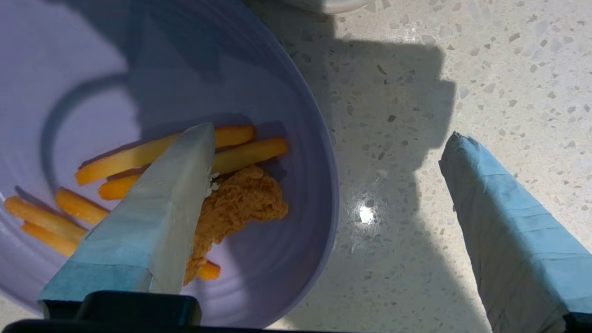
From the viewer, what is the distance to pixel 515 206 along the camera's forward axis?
0.295ft

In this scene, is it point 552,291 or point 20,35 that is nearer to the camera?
point 552,291

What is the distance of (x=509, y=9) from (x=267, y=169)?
0.390 ft

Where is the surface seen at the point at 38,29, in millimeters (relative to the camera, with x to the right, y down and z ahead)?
(-109, -58, 140)

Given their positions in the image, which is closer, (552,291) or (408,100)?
(552,291)

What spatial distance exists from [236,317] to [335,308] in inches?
2.32

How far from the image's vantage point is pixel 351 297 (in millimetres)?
198

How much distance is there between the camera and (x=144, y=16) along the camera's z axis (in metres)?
0.136

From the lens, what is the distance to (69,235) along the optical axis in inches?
7.09

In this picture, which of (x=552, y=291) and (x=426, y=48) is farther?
(x=426, y=48)

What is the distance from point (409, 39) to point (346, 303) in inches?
5.83

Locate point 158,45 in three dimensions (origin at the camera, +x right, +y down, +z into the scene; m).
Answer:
(-0.058, -0.051, 0.142)

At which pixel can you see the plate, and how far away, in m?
(306, 142), 0.150 m

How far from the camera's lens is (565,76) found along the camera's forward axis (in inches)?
5.34

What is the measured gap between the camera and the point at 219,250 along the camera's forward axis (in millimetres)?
185

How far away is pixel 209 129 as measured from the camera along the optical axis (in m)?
0.130

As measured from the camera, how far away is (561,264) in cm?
7.4

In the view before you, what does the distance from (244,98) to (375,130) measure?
61mm
